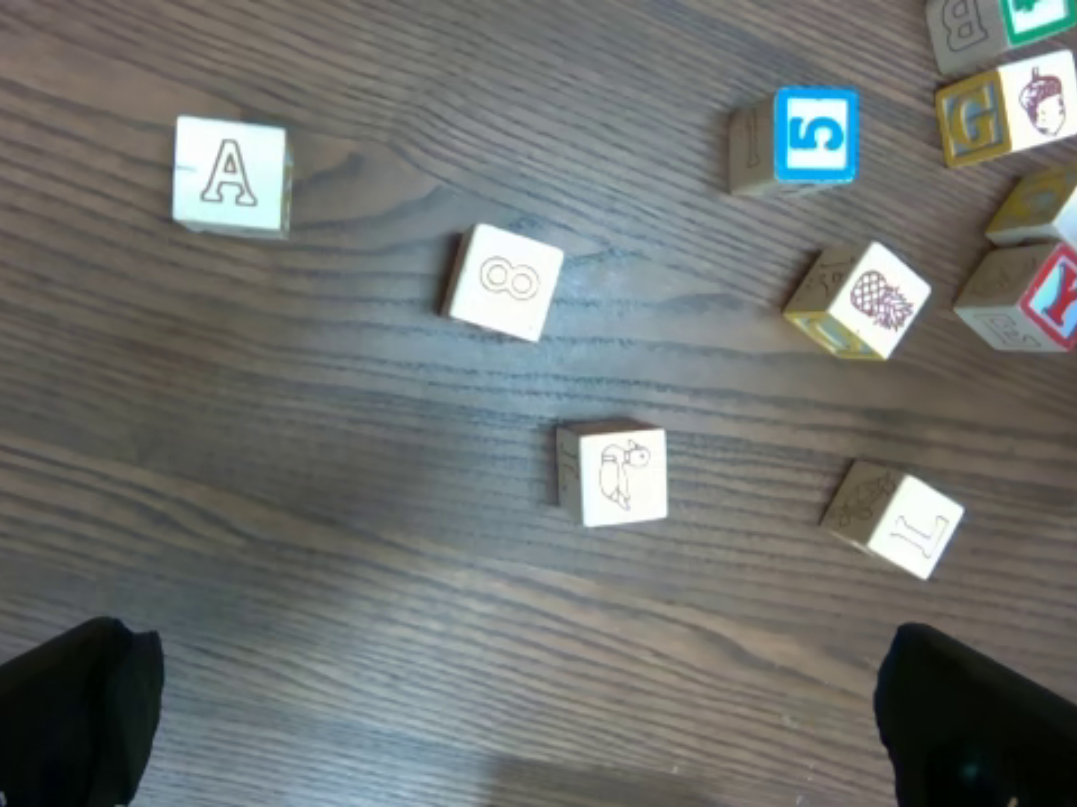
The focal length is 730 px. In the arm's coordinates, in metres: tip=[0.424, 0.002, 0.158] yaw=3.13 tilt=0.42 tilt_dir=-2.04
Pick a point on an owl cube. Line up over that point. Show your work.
Owl cube: at (1013, 110)
Going straight down, the gripper lands at: (400, 465)
Offset right in the picture ≈ 0.212 m
Offset up in the picture ≈ 0.126 m
Picture right, in the arm's axes = (cos(yaw), sin(yaw)) = (cos(3.13), sin(3.13)) = (-1.000, 0.012)
Picture up, in the arm's axes = (-sin(yaw), cos(yaw)) = (-0.012, -1.000)
Move = offset right * picture right + offset up * picture up = 0.212 * (-1.000, 0.012) + 0.126 * (-0.012, -1.000) = (-0.214, -0.123) m
Goal = tip + move = (0.424, 0.002) + (-0.214, -0.123) = (0.210, -0.121) m
Length of the move = sqrt((-0.214)^2 + (-0.123)^2) = 0.247 m
Lined up already (within 0.02 m)? 0.247 >= 0.02, so no
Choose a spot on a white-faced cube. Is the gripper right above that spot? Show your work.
White-faced cube: at (234, 155)
Going straight down, the gripper lands at: (400, 465)
Offset right in the picture ≈ -0.049 m
Offset up in the picture ≈ 0.095 m
Picture right, in the arm's axes = (cos(yaw), sin(yaw)) = (cos(3.13), sin(3.13)) = (-1.000, 0.012)
Picture up, in the arm's axes = (-sin(yaw), cos(yaw)) = (-0.012, -1.000)
Move = offset right * picture right + offset up * picture up = -0.049 * (-1.000, 0.012) + 0.095 * (-0.012, -1.000) = (0.048, -0.096) m
Goal = tip + move = (0.424, 0.002) + (0.048, -0.096) = (0.472, -0.094) m
Length of the move = sqrt(0.048^2 + (-0.096)^2) = 0.107 m
Lined up (within 0.02 m)? 0.107 >= 0.02, so no
